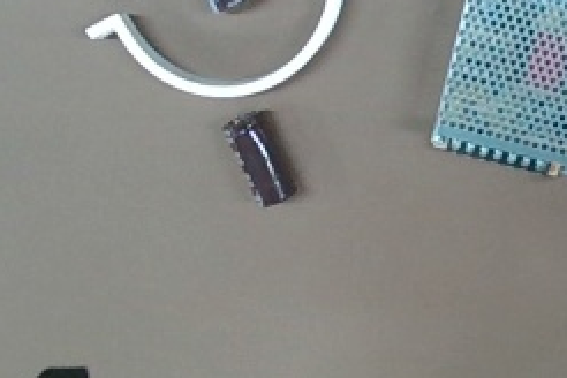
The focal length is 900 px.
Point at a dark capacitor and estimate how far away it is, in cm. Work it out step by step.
Location: (261, 162)
Endpoints: (244, 116), (283, 202)
Apparent span = √((283 - 244)² + (202 - 116)²) = 94 px
Physical span ≈ 6.4 cm
Depth = focal length · physical span / apparent span = 900 · 6.4 / 94 = 61.3 cm
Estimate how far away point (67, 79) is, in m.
0.62
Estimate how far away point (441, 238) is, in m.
0.63
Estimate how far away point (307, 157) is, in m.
0.62
